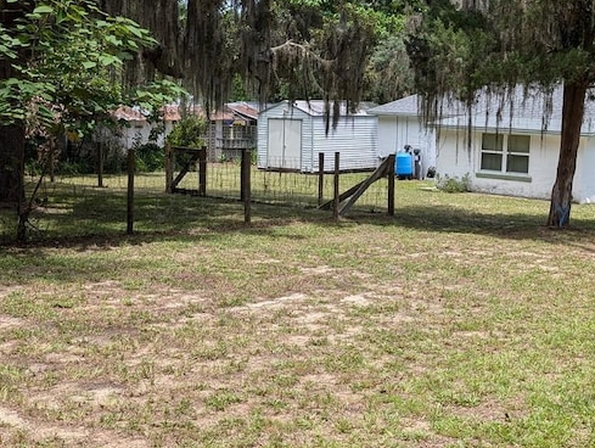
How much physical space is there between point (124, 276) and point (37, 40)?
307cm

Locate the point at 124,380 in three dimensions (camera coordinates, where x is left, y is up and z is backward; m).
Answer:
(1.12, -1.02, -4.98)

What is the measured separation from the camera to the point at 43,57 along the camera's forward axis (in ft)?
30.4

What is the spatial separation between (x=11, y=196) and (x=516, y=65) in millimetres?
9394

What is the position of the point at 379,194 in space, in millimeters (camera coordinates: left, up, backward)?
(-2028, 741, -18793)

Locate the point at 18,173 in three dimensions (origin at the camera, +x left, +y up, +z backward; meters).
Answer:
(4.90, 0.89, -13.58)

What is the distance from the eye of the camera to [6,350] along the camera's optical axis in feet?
18.4

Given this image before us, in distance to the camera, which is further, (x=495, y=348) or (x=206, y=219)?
(x=206, y=219)

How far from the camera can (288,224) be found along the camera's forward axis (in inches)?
529

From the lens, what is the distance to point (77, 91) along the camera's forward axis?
30.4 feet

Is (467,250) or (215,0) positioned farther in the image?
(215,0)

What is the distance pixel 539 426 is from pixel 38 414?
9.25ft

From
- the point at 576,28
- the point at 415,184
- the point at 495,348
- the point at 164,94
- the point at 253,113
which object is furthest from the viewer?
the point at 253,113

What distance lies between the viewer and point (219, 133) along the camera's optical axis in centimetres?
3486

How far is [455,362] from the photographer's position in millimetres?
5425

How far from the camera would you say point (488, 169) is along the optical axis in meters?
21.7

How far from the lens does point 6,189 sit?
14.5 m

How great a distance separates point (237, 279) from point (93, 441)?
175 inches

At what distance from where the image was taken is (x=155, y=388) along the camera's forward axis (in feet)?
15.8

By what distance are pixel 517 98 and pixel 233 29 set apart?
8.66 meters

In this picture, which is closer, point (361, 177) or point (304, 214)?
point (304, 214)

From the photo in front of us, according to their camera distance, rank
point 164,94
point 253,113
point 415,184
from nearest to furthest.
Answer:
point 164,94, point 415,184, point 253,113

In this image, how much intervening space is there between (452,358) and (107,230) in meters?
7.78
